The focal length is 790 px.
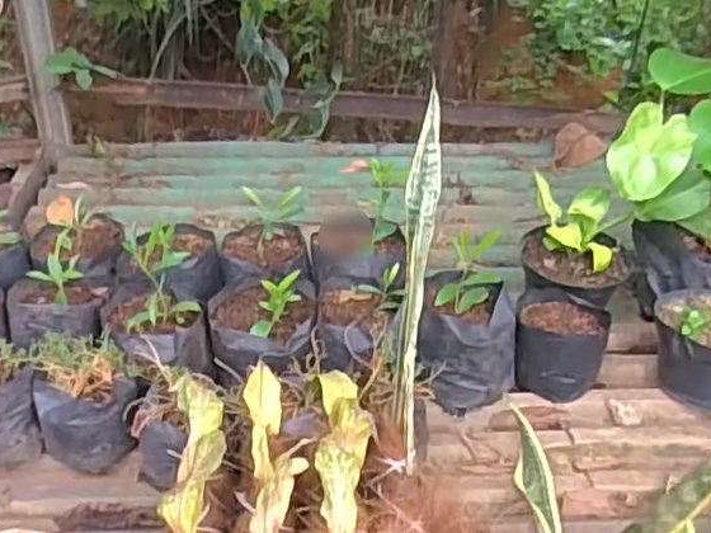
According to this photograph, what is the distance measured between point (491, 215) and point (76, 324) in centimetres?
89.1

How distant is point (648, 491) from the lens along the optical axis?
1014 millimetres

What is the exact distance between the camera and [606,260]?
1.230 meters

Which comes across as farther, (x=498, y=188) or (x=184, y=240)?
(x=498, y=188)

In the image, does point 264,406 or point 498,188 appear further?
point 498,188

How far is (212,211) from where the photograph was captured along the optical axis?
1590mm

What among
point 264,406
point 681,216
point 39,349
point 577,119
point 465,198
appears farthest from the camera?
point 577,119

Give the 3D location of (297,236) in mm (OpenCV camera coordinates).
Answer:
(-93, -48, 1271)

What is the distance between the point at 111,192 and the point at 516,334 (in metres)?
0.951

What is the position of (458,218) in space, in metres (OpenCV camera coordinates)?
(0.212, -0.098, 1.630)

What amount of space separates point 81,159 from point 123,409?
0.981 meters

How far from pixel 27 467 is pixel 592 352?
2.587 ft

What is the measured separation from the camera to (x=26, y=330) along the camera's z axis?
3.564 feet

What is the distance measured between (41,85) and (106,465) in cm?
107.1

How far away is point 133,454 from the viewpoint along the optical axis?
107.1 cm

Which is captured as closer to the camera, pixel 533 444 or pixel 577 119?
pixel 533 444

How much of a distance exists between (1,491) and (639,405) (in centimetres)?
87.7

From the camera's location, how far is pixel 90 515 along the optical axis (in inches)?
38.52

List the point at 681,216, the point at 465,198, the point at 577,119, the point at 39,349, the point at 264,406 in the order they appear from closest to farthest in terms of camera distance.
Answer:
the point at 264,406 < the point at 39,349 < the point at 681,216 < the point at 465,198 < the point at 577,119

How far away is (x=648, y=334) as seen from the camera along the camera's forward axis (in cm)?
128.7

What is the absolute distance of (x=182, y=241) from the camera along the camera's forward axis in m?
1.219

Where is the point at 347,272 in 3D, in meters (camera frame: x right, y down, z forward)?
(-0.012, 0.008, 1.171)

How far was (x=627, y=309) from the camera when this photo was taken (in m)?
1.352
